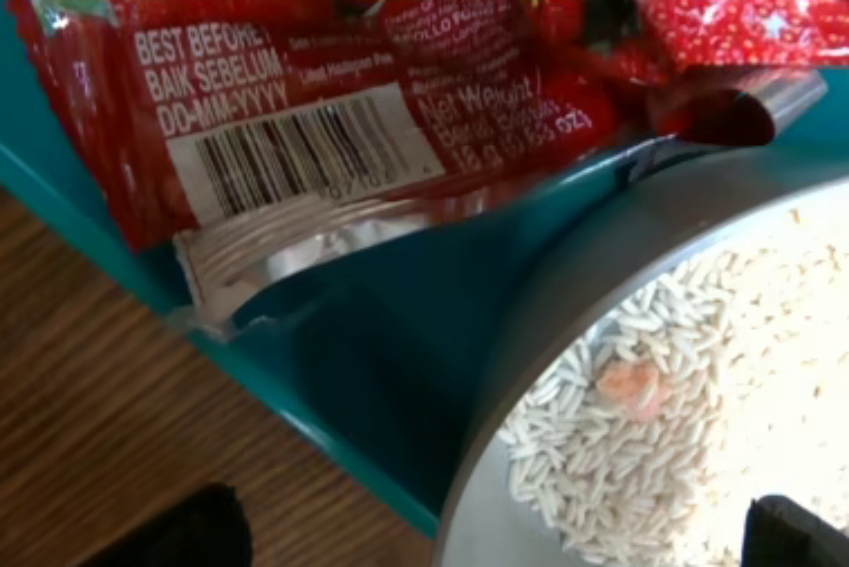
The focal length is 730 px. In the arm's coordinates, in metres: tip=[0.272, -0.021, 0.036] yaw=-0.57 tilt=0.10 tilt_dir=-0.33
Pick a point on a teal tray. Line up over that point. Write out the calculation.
Teal tray: at (364, 364)
Spot straight below the gripper: (470, 344)
Gap right in the picture: about -0.020 m
Gap up in the picture: about 0.000 m
Picture right, in the arm's axes = (cos(yaw), sin(yaw)) = (cos(-0.57), sin(-0.57)) = (0.842, -0.540)
Picture up, in the arm's axes = (-sin(yaw), cos(yaw)) = (0.540, 0.842)
Move = gap right * picture right + gap up * picture up = -0.020 * (0.842, -0.540) + 0.000 * (0.540, 0.842) = (-0.017, 0.011) m
Target = tip + move = (0.272, -0.021) + (-0.017, 0.011) = (0.255, -0.010) m
Length of the move = sqrt((-0.017)^2 + 0.011^2) = 0.02025 m
Already lined up (within 0.02 m)? 0.02025 >= 0.02, so no
